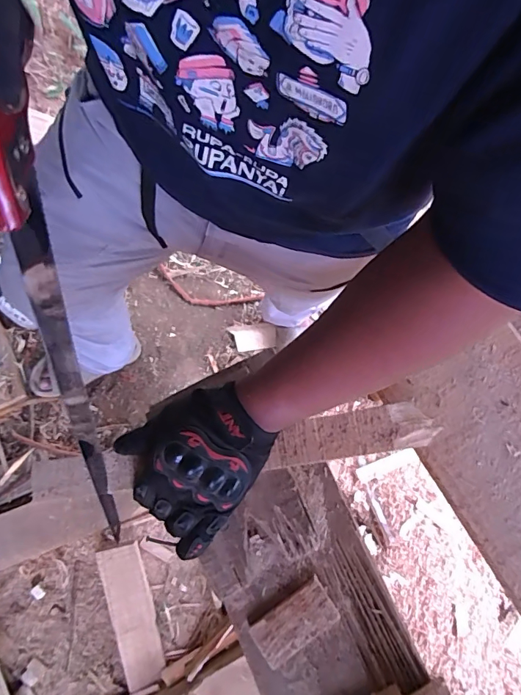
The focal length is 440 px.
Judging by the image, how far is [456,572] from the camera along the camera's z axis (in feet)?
3.594

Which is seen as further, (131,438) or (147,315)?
(147,315)

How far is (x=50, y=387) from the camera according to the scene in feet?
3.715

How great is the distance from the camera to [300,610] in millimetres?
424

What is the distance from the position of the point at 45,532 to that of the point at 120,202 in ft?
2.729

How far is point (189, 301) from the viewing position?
4.371 feet

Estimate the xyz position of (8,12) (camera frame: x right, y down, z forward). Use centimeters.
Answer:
(-13.5, -17.9, 23.1)

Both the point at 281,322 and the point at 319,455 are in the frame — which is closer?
the point at 319,455

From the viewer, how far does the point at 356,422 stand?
43.9 cm

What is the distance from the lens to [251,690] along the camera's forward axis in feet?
3.085

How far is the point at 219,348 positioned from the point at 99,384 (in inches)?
13.95

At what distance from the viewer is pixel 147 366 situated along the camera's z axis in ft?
3.995

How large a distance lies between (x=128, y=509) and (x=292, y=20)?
109.7 cm

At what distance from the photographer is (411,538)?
3.477ft

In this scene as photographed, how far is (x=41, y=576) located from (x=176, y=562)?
0.326 meters

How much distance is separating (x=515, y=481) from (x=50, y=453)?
105.0 cm

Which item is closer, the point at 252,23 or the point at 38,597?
the point at 252,23

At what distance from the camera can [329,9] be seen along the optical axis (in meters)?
0.177

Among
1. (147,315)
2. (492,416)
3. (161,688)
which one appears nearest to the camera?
(492,416)

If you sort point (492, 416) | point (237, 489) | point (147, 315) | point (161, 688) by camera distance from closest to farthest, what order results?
1. point (237, 489)
2. point (492, 416)
3. point (161, 688)
4. point (147, 315)

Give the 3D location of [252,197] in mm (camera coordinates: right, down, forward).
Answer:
(-7, -125, 361)

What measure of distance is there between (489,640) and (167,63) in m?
1.395

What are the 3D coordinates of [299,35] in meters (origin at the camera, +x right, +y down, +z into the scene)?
(0.017, -0.141, 0.197)
